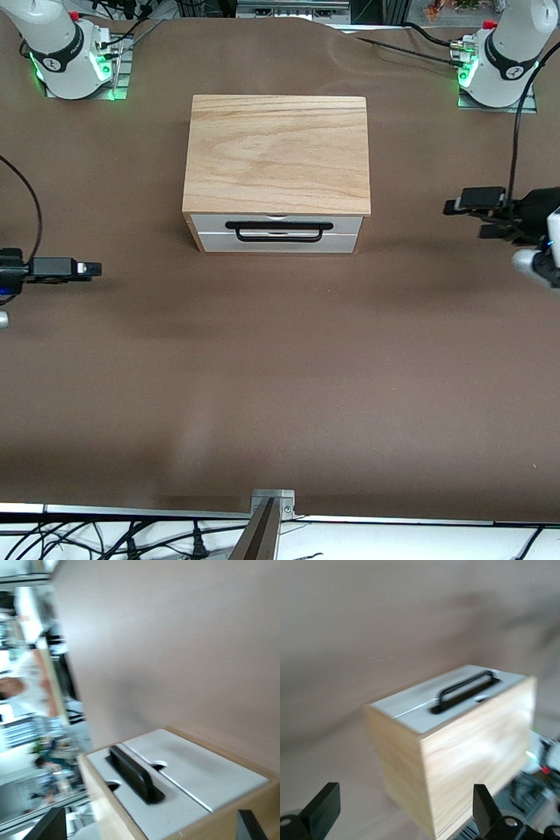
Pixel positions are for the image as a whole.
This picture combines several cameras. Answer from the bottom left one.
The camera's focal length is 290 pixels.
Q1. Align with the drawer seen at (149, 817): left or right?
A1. For the drawer seen at (149, 817), it's left.

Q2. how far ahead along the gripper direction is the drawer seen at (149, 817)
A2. The drawer seen at (149, 817) is 7.1 inches ahead.

